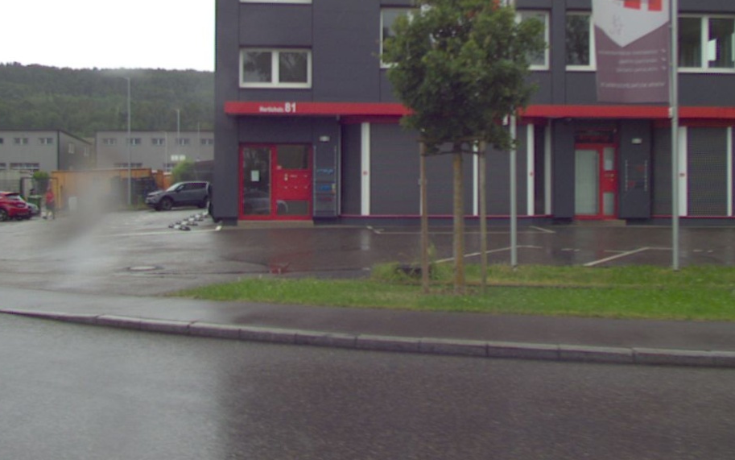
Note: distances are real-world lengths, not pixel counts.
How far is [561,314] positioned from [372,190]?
51.1 ft

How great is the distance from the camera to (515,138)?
10205 mm

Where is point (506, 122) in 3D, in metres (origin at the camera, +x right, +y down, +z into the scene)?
(1.69, -1.28, 9.89)

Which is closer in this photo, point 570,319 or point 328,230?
point 570,319

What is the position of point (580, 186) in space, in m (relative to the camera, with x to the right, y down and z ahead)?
(6.53, -1.34, 25.37)

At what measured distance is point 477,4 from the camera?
378 inches

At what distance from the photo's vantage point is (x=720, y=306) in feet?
30.0

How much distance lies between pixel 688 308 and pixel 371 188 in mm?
15308

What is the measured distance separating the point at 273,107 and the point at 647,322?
16.3m

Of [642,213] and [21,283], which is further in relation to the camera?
[642,213]

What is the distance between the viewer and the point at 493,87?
31.3 feet

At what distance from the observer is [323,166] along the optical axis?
2383 cm

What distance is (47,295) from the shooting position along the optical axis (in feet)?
34.7

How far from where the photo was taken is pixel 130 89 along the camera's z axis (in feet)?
163

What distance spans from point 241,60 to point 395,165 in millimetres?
5527

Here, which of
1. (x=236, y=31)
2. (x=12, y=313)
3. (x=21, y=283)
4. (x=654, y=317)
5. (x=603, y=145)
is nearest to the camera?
(x=654, y=317)

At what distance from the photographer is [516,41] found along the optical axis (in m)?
9.80

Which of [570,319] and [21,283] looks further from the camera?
[21,283]

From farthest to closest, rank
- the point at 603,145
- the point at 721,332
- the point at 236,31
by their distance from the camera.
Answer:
the point at 603,145 → the point at 236,31 → the point at 721,332

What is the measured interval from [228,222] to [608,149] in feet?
39.0

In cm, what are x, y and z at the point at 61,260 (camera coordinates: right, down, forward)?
(-644, 63, 1656)

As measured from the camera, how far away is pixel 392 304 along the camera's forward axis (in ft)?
29.8

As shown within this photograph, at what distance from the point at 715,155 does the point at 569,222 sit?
469 cm
